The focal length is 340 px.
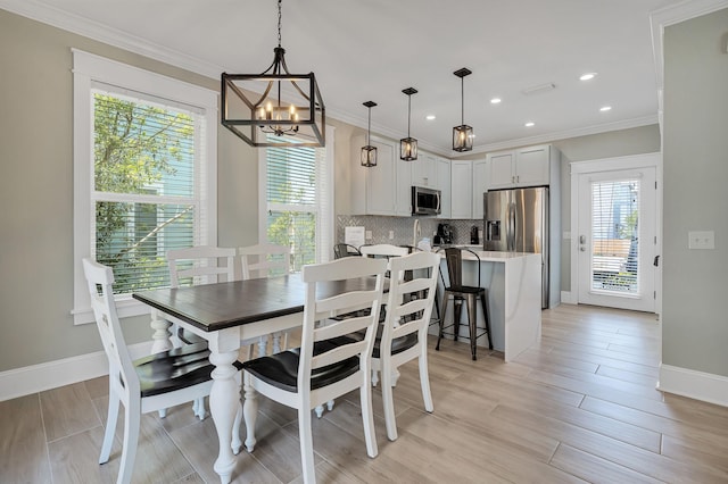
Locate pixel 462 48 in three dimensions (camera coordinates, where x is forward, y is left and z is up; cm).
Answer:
(288, -83, 163)

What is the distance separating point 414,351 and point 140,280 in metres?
2.42

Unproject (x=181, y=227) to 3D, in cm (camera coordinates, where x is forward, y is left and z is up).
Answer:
(317, 169, 13)

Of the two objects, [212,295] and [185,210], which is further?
[185,210]

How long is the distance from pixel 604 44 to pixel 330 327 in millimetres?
3216

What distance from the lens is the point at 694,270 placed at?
7.80 ft

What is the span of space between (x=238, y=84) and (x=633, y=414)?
14.6 ft

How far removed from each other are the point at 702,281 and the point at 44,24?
4927 millimetres

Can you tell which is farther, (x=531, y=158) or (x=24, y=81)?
(x=531, y=158)

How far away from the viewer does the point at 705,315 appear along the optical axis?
7.67 ft

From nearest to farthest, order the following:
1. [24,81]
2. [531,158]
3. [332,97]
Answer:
[24,81] → [332,97] → [531,158]

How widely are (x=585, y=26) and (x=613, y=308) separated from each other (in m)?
4.07

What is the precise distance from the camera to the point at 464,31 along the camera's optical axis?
2.63 meters

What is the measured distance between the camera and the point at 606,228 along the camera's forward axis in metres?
5.05

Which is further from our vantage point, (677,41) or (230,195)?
(230,195)

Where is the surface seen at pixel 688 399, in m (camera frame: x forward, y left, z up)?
(2.33, -2.21, -1.07)

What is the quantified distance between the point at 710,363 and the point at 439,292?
2062mm

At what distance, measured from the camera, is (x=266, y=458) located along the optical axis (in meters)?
1.71

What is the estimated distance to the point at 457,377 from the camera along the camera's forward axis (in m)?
2.67

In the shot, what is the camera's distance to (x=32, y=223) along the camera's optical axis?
240 cm

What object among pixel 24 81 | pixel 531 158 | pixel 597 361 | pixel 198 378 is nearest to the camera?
pixel 198 378

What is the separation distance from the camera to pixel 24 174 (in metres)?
2.36

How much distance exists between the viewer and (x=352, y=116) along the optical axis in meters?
4.56
